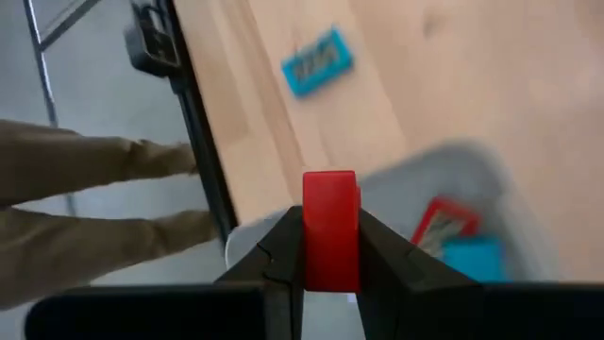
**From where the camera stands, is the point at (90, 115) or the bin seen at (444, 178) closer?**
Looks like the bin seen at (444, 178).

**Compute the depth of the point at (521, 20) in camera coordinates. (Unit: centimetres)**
23.2 cm from the camera.

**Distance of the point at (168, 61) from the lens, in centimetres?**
34.1 cm from the camera.

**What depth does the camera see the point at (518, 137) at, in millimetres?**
I'd say 231 mm.

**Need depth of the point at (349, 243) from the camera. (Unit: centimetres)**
It's roughly 8.6 cm from the lens.

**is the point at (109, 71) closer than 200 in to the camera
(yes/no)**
Yes.

